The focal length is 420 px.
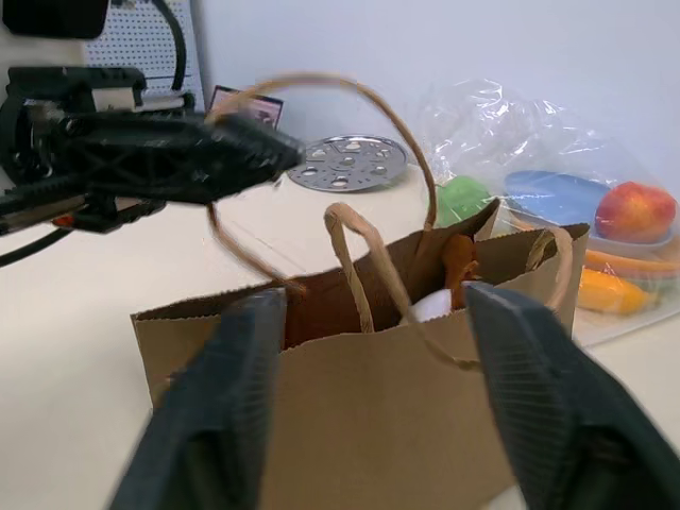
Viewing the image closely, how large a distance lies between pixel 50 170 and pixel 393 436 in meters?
0.159

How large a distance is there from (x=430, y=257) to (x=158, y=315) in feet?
0.447

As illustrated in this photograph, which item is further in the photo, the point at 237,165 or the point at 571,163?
the point at 571,163

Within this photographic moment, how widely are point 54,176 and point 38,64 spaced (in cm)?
4.3

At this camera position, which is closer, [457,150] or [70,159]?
[70,159]

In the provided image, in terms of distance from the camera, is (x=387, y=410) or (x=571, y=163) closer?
(x=387, y=410)

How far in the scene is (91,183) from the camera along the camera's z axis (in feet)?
0.462

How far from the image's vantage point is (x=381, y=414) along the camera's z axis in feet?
0.529

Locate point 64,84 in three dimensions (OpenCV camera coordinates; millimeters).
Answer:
(-93, -58, 141)

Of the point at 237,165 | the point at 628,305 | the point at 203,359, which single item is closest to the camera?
the point at 203,359

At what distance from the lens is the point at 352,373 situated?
0.148 meters

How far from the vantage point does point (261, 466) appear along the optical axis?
76 mm

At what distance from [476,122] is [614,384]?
0.538 metres

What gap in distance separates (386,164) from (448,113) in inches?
6.32

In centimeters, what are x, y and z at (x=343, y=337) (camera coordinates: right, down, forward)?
(0.3, 2.8, 14.2)

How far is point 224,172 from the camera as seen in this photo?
0.412 feet

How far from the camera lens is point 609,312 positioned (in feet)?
1.221

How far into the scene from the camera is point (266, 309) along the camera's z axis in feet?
0.285

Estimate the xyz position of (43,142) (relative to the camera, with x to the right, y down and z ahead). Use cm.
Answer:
(-9.7, -3.7, 13.6)

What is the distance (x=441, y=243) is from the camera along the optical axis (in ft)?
0.719

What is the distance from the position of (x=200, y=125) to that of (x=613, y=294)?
1.256ft

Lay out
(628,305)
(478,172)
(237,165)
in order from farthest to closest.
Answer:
(478,172) → (628,305) → (237,165)

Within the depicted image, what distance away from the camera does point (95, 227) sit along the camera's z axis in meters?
0.157
